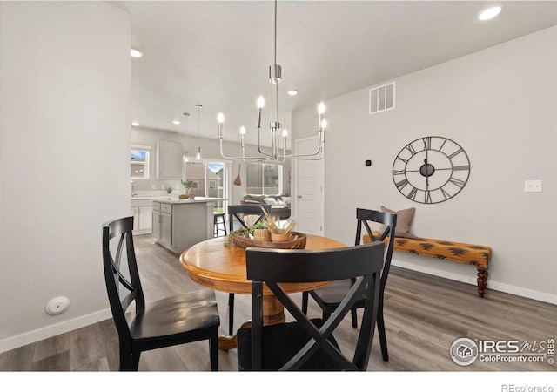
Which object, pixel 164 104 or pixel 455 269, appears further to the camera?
pixel 164 104

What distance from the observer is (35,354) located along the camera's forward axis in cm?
160

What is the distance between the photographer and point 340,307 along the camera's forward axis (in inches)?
31.9

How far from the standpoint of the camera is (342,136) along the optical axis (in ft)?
13.6

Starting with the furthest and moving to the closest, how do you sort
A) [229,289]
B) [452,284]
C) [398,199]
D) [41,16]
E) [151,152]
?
1. [151,152]
2. [398,199]
3. [452,284]
4. [41,16]
5. [229,289]

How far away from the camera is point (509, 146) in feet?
8.62

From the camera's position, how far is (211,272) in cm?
110

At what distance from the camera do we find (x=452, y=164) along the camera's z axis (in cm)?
301

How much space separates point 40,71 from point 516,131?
14.2 ft

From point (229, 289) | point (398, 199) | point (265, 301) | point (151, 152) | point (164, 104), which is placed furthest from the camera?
point (151, 152)

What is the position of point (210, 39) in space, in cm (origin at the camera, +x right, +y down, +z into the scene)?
(-71, -162, 253)

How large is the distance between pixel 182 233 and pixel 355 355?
3723mm

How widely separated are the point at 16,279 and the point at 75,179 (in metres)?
0.77

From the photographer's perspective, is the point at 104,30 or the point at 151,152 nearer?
the point at 104,30

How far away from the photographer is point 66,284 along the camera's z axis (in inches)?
73.7

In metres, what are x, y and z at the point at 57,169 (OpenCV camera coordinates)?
(-1.66, -0.20, 1.82)

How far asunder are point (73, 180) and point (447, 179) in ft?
12.8

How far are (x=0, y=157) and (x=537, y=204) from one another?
180 inches

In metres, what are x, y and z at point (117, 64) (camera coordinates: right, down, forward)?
(-1.39, -1.13, 2.09)

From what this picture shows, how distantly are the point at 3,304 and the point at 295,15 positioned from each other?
10.2 feet

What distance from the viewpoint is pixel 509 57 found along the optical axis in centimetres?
261

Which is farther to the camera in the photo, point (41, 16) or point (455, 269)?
point (455, 269)

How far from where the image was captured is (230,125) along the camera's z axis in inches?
239
